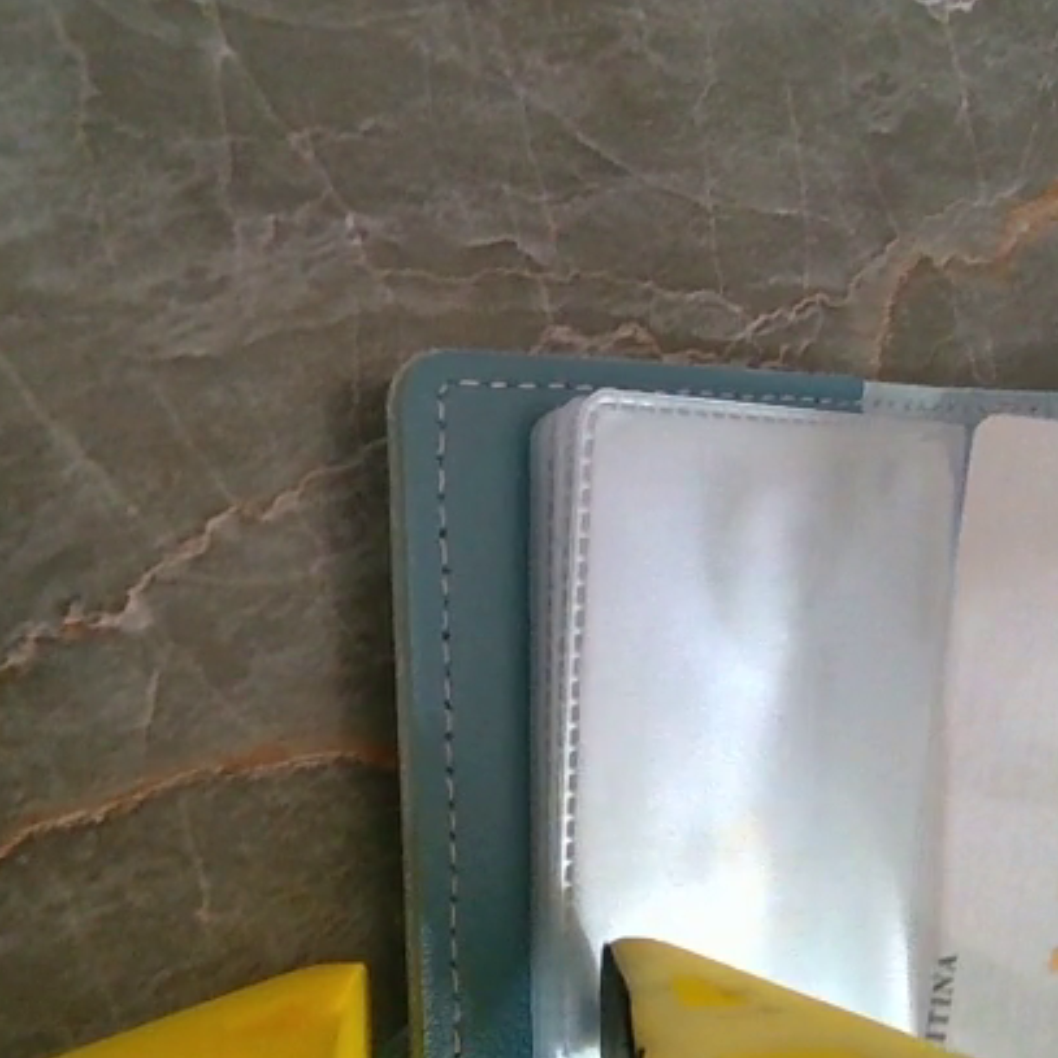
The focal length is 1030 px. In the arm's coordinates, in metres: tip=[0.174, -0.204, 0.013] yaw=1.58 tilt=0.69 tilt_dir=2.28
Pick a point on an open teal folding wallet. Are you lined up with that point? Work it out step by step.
Open teal folding wallet: at (458, 643)
Where the gripper would land if lowered straight down: (495, 995)
Error right in the image ≈ -0.004 m
Error up in the image ≈ 0.032 m
Image right, in the arm's axes = (cos(yaw), sin(yaw)) = (cos(1.58), sin(1.58)) = (-0.009, 1.000)
Image up, in the arm's axes = (-sin(yaw), cos(yaw)) = (-1.000, -0.009)
Move = error right × image right + error up × image up = -0.004 × (-0.009, 1.000) + 0.032 × (-1.000, -0.009) = (-0.032, -0.004) m
Goal = tip + move = (0.174, -0.204) + (-0.032, -0.004) = (0.142, -0.208) m
Length of the move = √((-0.032)² + (-0.004)²) = 0.032 m
Lined up (within 0.02 m)? 0.032 ≥ 0.02, so no
